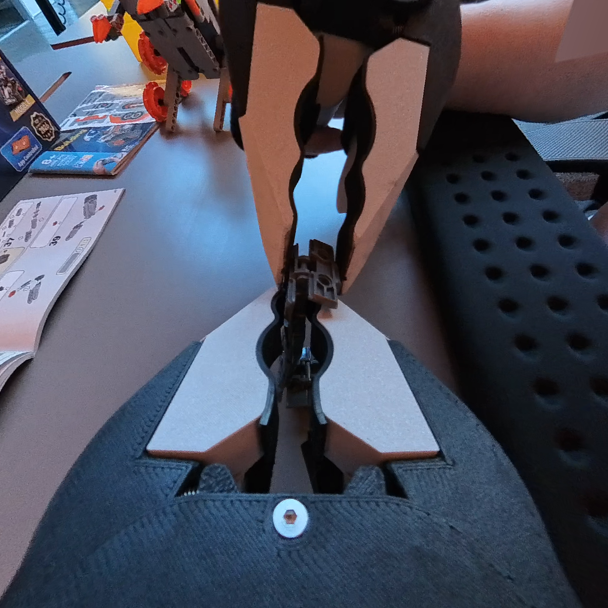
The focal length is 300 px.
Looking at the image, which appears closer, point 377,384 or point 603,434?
point 377,384

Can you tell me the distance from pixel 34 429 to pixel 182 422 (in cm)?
17.9

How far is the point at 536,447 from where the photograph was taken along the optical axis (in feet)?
0.399

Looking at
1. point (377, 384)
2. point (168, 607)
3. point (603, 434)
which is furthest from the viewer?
point (603, 434)

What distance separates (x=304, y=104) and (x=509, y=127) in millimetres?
206

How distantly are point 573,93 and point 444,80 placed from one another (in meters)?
0.189

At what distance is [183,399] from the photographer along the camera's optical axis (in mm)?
75

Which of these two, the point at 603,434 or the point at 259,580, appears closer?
the point at 259,580

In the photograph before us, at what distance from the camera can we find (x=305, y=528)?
48 millimetres

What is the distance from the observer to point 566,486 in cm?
11.3

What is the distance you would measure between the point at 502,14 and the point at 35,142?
19.22 inches

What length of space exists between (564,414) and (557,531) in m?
0.045

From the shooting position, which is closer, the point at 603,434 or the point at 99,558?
the point at 99,558

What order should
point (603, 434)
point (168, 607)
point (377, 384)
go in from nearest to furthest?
point (168, 607), point (377, 384), point (603, 434)

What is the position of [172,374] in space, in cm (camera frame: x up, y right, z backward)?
(-2.0, -3.7, -8.2)

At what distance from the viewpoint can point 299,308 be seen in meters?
0.115

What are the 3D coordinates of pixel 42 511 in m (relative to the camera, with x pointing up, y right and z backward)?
(-0.109, -0.137, -0.150)

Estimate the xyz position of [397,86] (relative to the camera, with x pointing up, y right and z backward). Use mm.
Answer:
(84, 36, -119)

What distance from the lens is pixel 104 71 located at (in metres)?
0.515

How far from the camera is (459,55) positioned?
124 mm

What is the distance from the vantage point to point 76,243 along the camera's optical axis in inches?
10.49

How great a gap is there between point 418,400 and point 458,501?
0.024 metres

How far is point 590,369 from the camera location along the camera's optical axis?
0.135 meters
